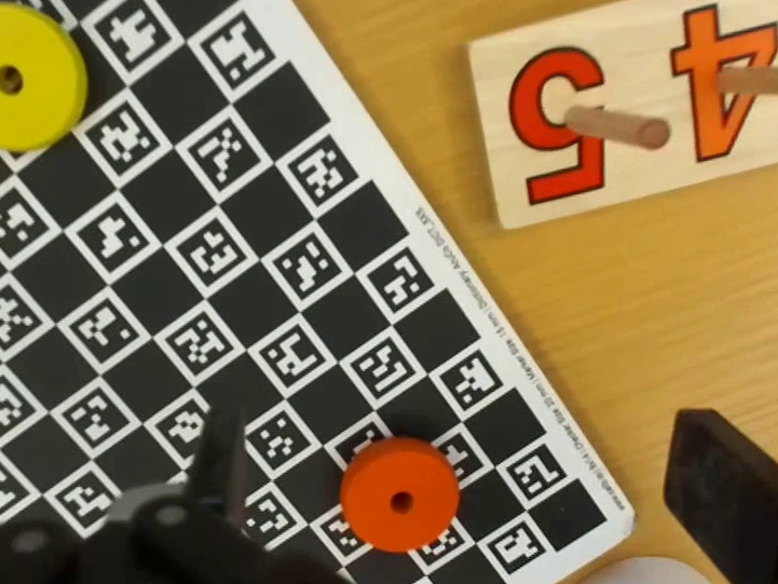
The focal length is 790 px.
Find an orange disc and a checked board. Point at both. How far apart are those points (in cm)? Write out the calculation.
Orange disc: at (400, 477), depth: about 24.2 cm
Checked board: at (123, 288), depth: about 23.1 cm
Difference across the image: about 10.0 cm
Depth difference = 24.2 - 23.1 = 1.1 cm
Straight-line distance = sqrt(difference across the image^2 + depth difference^2) = sqrt(10.0^2 + 1.1^2) = 10.1 cm
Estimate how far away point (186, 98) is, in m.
0.217
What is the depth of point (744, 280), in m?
0.245
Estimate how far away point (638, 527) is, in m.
0.274
